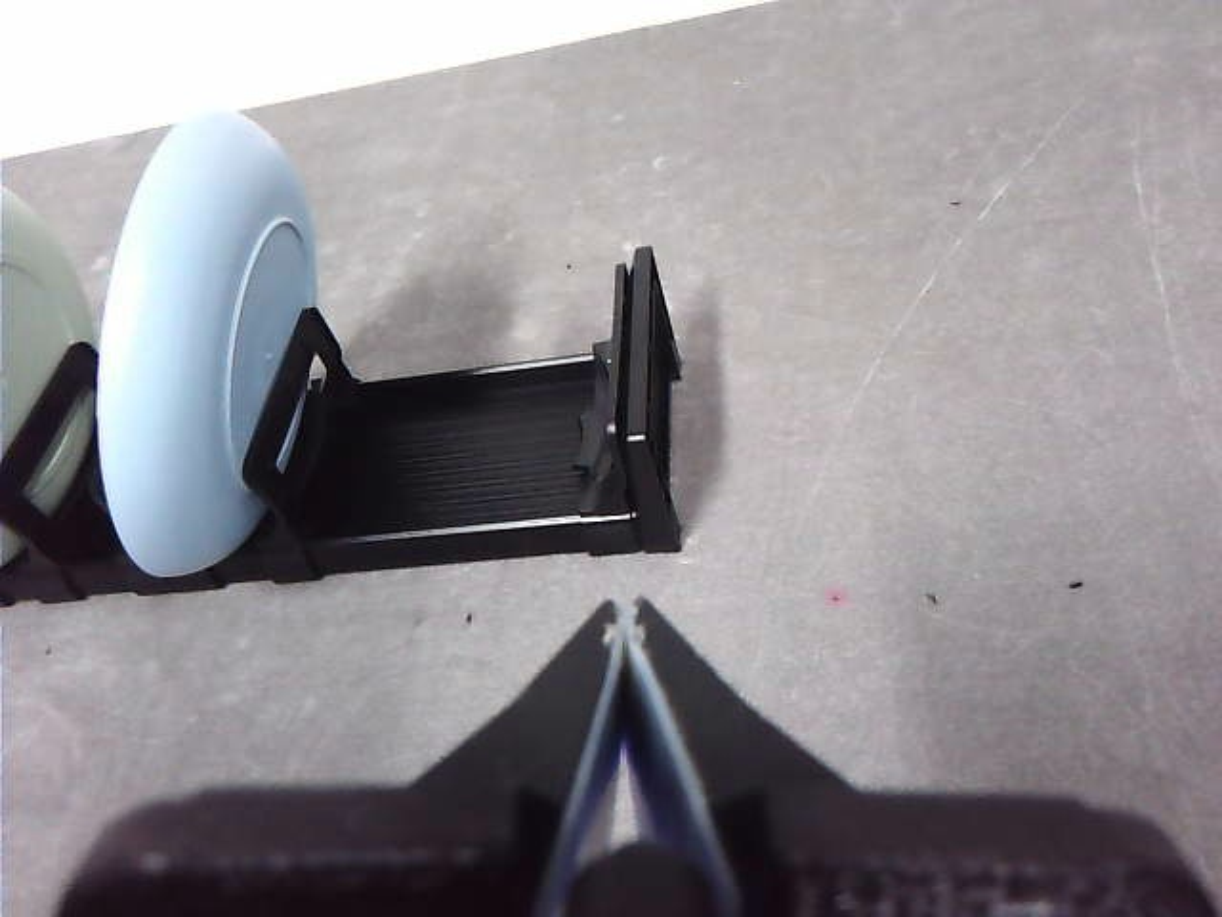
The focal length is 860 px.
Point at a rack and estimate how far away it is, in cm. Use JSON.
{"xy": [478, 470], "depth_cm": 42.8}
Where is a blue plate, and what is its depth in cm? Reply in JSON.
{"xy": [201, 344], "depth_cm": 29.8}
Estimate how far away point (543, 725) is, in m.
0.09
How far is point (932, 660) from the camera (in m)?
0.33
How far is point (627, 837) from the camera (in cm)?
30.6
